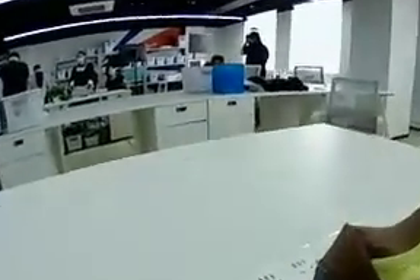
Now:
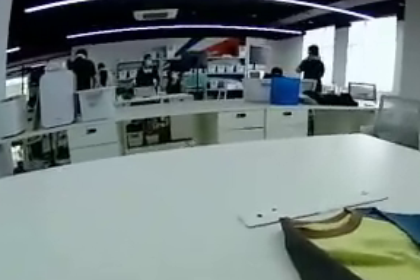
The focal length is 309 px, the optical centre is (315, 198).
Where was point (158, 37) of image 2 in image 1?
[95, 32]
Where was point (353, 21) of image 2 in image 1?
[297, 3]
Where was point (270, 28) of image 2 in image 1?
[210, 15]
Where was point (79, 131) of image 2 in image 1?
[6, 144]
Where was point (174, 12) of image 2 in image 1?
[110, 4]
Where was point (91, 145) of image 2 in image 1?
[19, 158]
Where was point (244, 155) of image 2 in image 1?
[181, 166]
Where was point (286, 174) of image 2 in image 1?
[244, 197]
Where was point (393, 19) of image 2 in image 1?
[338, 0]
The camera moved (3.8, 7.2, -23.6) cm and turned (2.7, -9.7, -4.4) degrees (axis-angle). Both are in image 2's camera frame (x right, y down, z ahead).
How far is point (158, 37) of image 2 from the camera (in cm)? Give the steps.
In image 1: (95, 32)
Lens distortion: too large to triangulate
Depth ≈ 527.3 cm
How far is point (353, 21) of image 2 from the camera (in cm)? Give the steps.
In image 1: (297, 3)
Lens distortion: too large to triangulate
Depth ≈ 552.9 cm
